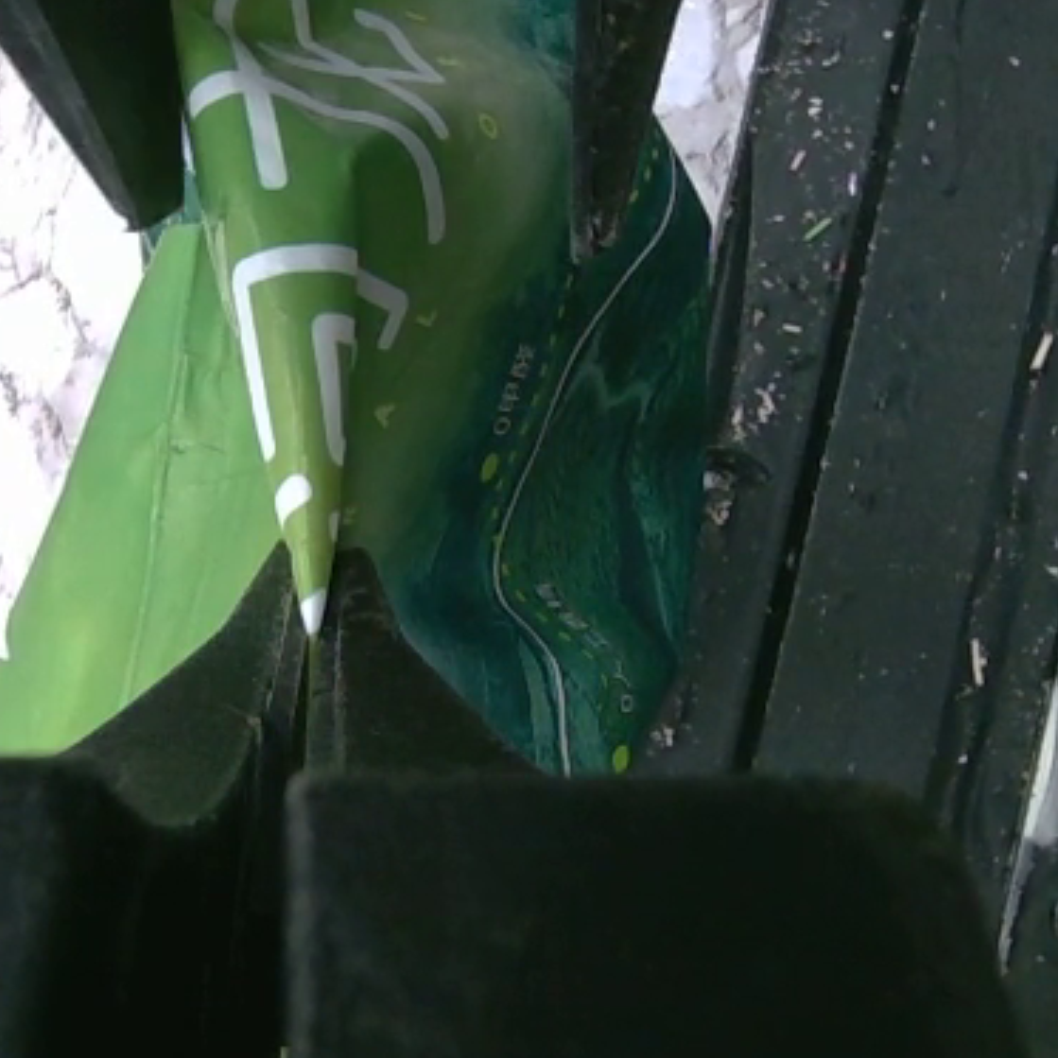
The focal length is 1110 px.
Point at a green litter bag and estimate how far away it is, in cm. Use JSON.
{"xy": [370, 358], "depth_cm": 13.1}
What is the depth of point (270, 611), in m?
0.117
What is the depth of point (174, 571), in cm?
17.5
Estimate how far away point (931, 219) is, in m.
0.279
